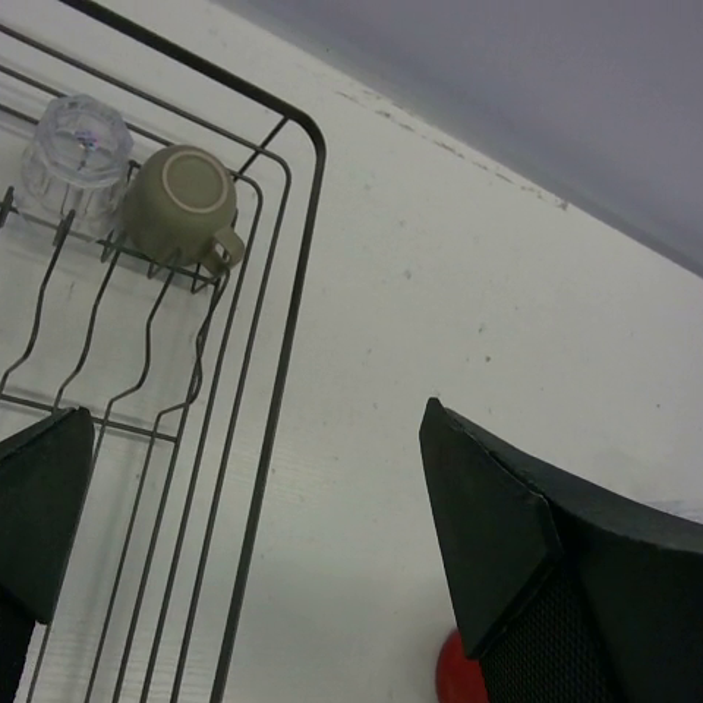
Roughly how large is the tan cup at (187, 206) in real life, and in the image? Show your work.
True size: about 7.0 cm
Endpoints: (175, 263), (199, 150)
Apparent size = sqrt((199 - 175)^2 + (263 - 150)^2) = 116 px
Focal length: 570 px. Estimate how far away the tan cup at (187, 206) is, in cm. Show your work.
Depth = focal length * true size / apparent size = 570 * 7.0 / 116 = 34.4 cm
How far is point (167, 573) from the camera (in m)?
0.356
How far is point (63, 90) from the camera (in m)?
0.390
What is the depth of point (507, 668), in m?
0.094
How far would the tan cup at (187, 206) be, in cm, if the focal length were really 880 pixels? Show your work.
Depth = focal length * true size / apparent size = 880 * 7.0 / 116 = 53.1 cm
